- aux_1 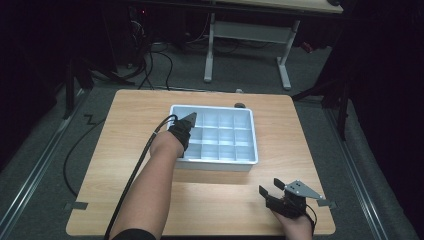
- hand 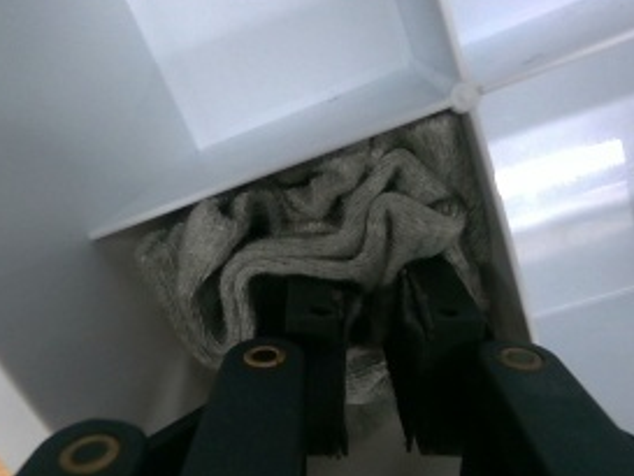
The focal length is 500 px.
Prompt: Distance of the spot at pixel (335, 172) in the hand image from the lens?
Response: 8.0 cm

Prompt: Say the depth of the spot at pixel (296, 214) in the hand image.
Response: 8.3 cm

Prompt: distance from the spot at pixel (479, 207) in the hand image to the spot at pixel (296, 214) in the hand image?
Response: 2.9 cm

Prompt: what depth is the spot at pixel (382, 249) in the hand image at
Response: 7.7 cm

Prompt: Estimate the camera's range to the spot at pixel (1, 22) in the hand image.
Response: 6.9 cm

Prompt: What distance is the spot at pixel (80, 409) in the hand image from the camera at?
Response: 6.2 cm

